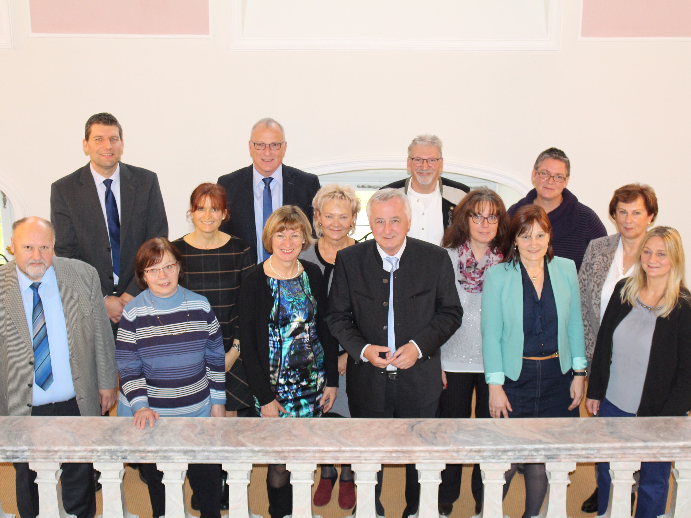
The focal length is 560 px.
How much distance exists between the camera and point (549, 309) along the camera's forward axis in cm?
240

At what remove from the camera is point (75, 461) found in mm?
1725

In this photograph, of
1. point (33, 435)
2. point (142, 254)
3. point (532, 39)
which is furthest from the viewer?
point (532, 39)

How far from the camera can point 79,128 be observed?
4581 millimetres

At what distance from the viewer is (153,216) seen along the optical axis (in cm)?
325

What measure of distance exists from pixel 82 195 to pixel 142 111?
66.3 inches

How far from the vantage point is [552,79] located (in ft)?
15.0

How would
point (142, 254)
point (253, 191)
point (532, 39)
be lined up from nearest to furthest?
point (142, 254) < point (253, 191) < point (532, 39)

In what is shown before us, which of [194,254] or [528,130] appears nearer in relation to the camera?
[194,254]

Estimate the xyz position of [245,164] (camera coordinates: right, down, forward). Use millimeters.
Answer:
(-845, -798, 4710)

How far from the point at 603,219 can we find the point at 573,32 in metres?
1.55

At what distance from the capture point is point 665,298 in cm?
221

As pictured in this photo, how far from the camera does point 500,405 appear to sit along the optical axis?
2405mm

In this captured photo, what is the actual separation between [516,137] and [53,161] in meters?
3.84

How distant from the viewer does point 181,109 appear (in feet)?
15.0

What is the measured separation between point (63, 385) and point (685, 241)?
15.8ft

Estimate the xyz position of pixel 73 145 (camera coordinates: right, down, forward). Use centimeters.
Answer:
(-225, -94, 460)

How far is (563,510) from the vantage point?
1781 millimetres

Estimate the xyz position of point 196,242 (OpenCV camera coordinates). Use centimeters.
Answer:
(-72, -8, 270)

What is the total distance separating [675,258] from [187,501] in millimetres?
2561

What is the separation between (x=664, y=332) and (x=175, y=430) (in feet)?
6.08

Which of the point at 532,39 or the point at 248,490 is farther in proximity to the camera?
the point at 532,39

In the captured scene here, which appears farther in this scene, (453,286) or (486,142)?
(486,142)
